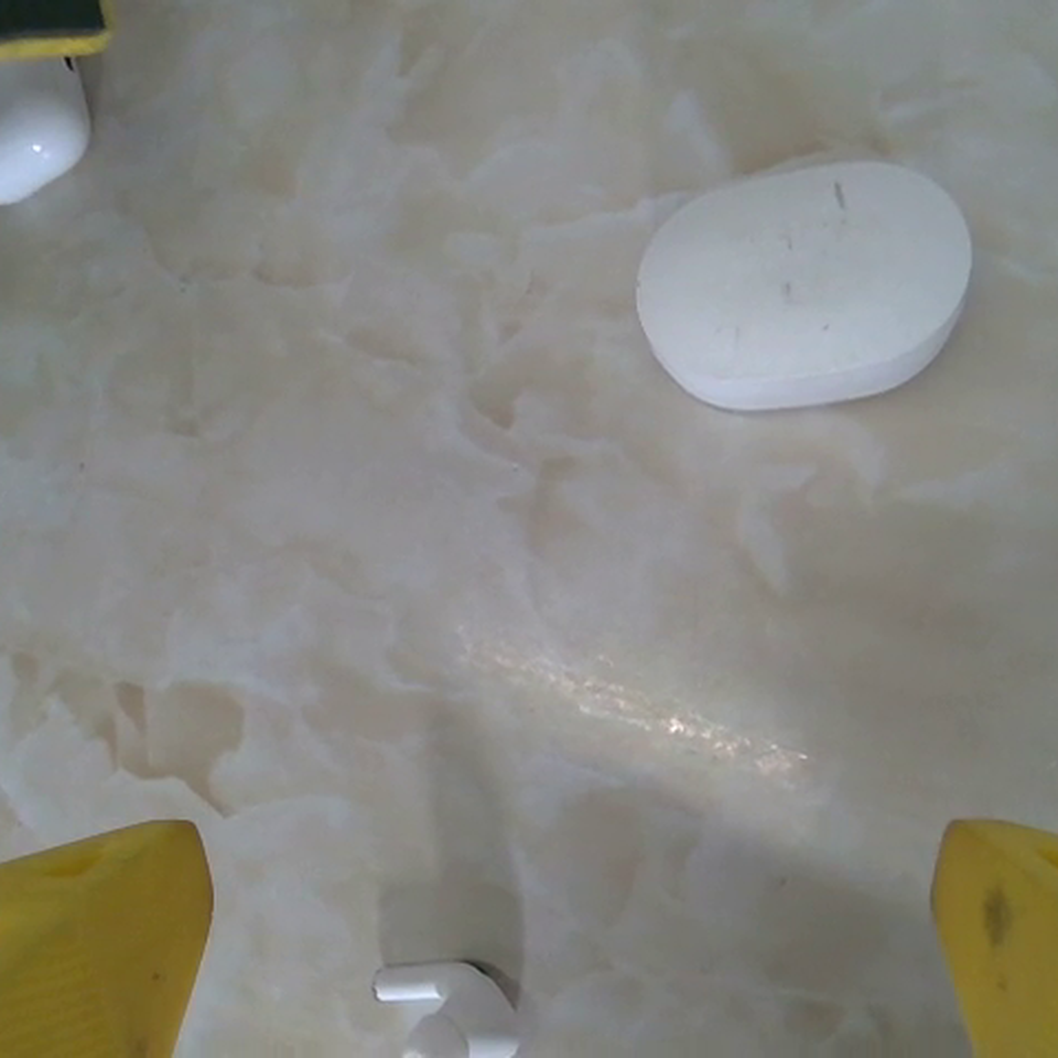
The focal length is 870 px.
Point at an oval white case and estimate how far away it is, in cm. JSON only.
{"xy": [807, 285], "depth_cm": 15.3}
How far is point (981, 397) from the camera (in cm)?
16.6
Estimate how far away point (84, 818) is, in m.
0.211
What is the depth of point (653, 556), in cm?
18.0
